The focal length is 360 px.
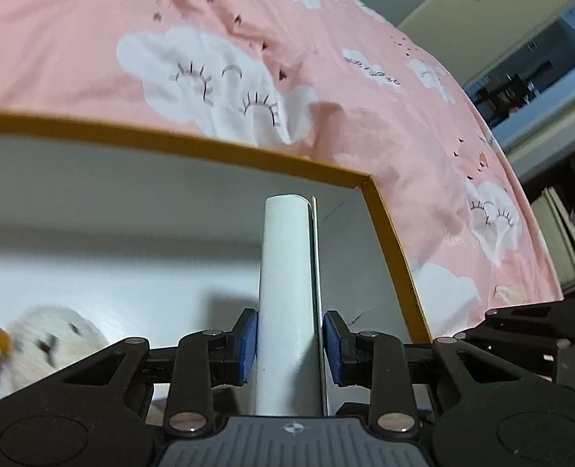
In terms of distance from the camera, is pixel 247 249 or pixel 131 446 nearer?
pixel 131 446

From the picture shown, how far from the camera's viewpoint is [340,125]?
0.35m

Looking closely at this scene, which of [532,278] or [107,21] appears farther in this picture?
[532,278]

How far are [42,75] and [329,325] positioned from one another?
0.961 ft

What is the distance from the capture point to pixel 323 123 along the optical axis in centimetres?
36.2

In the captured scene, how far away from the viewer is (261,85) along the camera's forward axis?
0.37 m

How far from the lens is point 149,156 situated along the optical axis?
0.587ft

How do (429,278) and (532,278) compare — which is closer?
(429,278)

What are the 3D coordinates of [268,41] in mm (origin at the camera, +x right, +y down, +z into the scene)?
(-28, -261, 432)

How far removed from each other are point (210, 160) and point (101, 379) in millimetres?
143

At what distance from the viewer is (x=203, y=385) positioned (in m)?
0.07

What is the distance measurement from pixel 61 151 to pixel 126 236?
0.09 metres

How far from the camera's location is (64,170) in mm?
164

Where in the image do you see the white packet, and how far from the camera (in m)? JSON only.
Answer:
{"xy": [289, 297], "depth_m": 0.139}

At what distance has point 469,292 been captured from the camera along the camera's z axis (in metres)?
0.34

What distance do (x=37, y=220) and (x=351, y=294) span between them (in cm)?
22.8

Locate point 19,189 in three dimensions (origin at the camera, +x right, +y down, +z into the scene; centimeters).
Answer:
(-15.6, -2.5, 16.1)

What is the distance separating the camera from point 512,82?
349.3 centimetres
